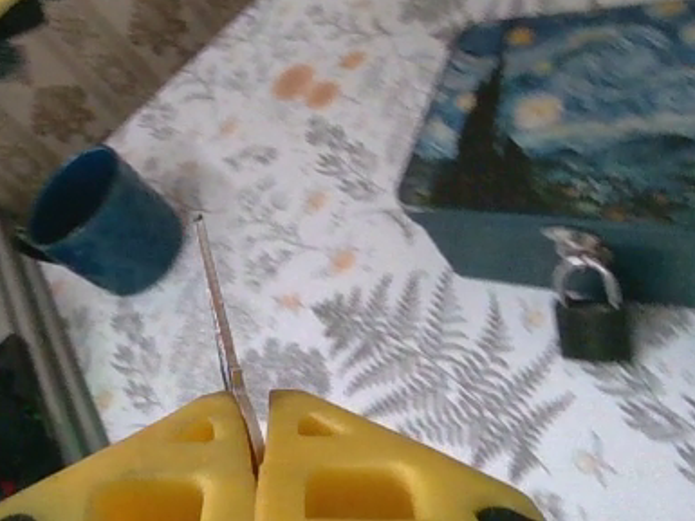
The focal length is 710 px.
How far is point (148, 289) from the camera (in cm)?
53.4
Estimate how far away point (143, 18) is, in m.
0.75
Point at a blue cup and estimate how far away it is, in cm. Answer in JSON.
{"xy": [101, 222], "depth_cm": 48.2}
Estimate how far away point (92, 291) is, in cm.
57.1
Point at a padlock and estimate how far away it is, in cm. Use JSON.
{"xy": [594, 327], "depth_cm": 31.4}
